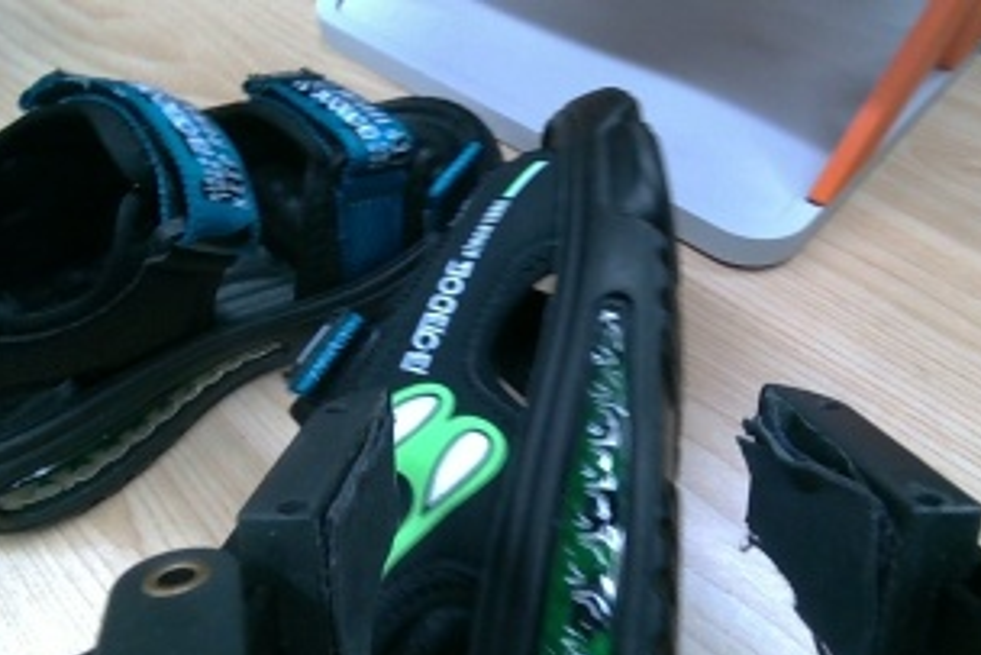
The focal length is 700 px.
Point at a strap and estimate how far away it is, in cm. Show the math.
Location: (356, 127)
Endpoints: (306, 73), (401, 245)
Span in pixels = √((401 − 306)² + (245 − 73)²) = 196 px
True span ≈ 5.6 cm
Depth = focal length × true span ÷ span in pixels = 700 × 5.6 ÷ 196 = 20.0 cm
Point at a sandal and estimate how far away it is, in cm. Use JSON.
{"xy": [169, 230], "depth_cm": 15.0}
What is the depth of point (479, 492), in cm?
12.2
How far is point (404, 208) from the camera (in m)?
0.203
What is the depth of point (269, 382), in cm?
21.4
